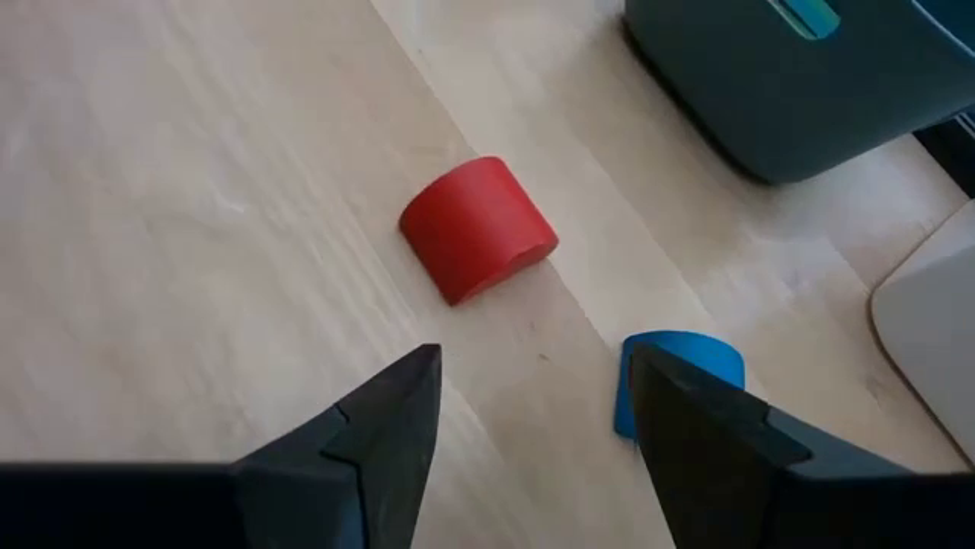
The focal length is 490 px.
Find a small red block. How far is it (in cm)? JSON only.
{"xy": [479, 234], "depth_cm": 12.7}
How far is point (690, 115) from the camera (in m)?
0.221
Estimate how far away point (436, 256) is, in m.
0.132
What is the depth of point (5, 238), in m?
0.102
